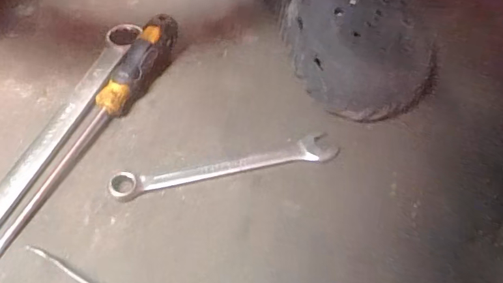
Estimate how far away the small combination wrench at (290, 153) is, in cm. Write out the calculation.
Opposite edges: (109, 191), (335, 146)
Physical size parallel to the image plane ≈ 16.5 cm
Size in the image = √((335 − 109)² + (191 − 146)²) = 230 px
Focal length ≈ 430 px
Depth = focal length × physical size / size in the image = 430 × 16.5 / 230 = 30.8 cm
